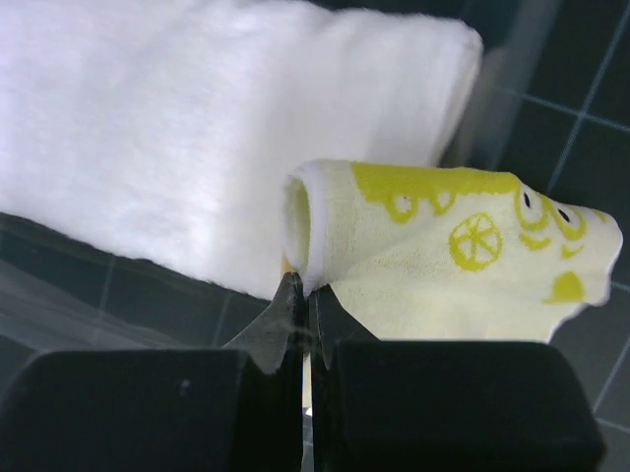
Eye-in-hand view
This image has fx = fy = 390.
Query: Give me the direct distance from the spot at pixel (433, 89) to the spot at pixel (221, 82). Report lengths in millimetres. Digits only.
Result: 135
Query: i need the depth for the spot at pixel (221, 82)
Report lengths in millimetres. Digits only.
Result: 254
Query: Compare the depth of the spot at pixel (6, 371) and the spot at pixel (264, 328). Which is farther?
Result: spot at pixel (6, 371)
